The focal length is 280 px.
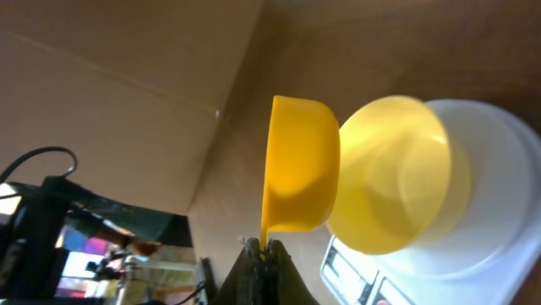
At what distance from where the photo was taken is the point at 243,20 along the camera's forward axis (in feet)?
2.91

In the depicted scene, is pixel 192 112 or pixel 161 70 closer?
pixel 161 70

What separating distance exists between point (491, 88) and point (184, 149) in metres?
0.87

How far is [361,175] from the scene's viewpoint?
0.26 meters

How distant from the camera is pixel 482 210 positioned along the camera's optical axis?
0.575 feet

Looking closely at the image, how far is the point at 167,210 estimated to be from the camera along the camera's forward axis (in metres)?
0.99

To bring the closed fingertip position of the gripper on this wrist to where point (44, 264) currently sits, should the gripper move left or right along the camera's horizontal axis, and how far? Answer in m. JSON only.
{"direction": "left", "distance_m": 0.228}

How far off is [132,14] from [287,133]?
88.9 cm

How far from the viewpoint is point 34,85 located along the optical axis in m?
0.77

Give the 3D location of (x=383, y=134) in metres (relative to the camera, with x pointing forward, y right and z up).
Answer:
(0.244, 0.103, 0.016)

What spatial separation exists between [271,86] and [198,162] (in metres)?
0.46

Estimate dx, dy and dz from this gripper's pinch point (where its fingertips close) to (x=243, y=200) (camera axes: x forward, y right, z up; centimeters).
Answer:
(50.9, -5.5, -7.1)

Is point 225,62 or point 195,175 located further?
point 195,175

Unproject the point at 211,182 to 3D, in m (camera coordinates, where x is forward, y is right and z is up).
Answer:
(0.845, -0.173, -0.093)

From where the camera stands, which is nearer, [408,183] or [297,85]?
[408,183]

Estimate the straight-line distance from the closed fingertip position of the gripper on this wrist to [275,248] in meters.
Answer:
0.01

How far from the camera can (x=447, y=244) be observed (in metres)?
0.19

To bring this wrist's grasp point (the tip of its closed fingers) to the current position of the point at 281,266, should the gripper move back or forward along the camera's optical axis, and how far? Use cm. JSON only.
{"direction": "back", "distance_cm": 2.3}

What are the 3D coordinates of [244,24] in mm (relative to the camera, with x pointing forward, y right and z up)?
(891, -77, 416)

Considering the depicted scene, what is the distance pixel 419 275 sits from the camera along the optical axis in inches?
8.02

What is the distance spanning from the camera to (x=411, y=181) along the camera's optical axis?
222mm

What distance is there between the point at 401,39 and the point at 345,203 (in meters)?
0.22

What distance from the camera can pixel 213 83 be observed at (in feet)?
3.00

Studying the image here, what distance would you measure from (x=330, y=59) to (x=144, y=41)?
2.044ft

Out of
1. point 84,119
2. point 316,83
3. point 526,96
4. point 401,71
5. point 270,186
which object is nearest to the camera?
point 270,186

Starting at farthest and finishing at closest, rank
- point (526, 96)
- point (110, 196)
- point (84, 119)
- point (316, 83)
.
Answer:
1. point (110, 196)
2. point (84, 119)
3. point (316, 83)
4. point (526, 96)

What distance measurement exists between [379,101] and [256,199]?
0.37 m
